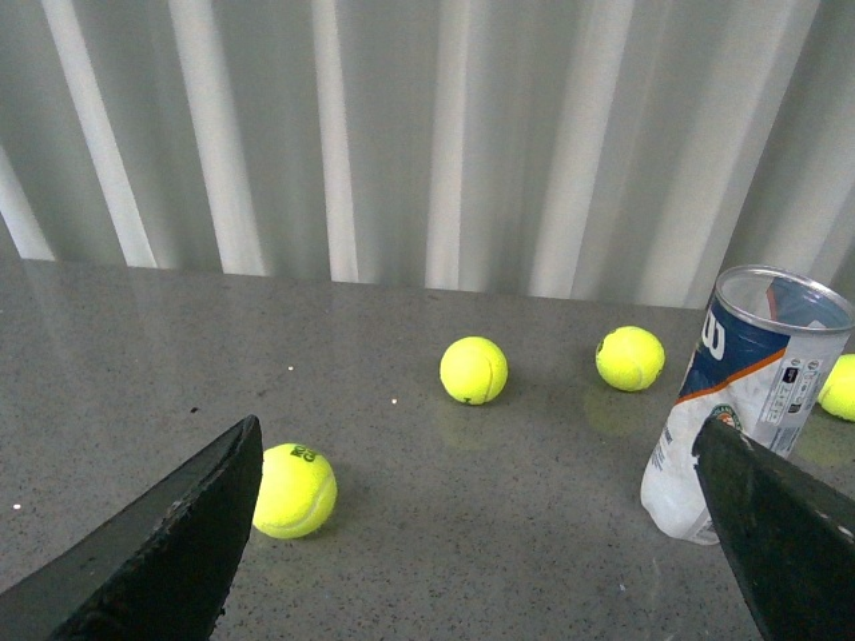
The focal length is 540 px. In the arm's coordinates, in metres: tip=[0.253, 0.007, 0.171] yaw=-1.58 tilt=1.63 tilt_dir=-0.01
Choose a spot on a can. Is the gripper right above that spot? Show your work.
Can: at (748, 402)
Going straight down, the gripper lands: below the image
Gap right in the image ~ 0.189 m
Gap up in the image ~ 0.185 m
Image right, in the arm's axes = (cos(yaw), sin(yaw)) = (cos(-1.58), sin(-1.58)) = (-0.009, -1.000)
Image up, in the arm's axes = (-sin(yaw), cos(yaw)) = (1.000, -0.009)
Move = gap right * image right + gap up * image up = 0.189 * (-0.009, -1.000) + 0.185 * (1.000, -0.009) = (0.183, -0.191) m
Target = tip + move = (0.253, 0.007) + (0.183, -0.191) = (0.436, -0.184) m
Distance to move = sqrt(0.183**2 + (-0.191)**2) = 0.265 m
Lined up (within 0.02 m)? 0.265 >= 0.02, so no
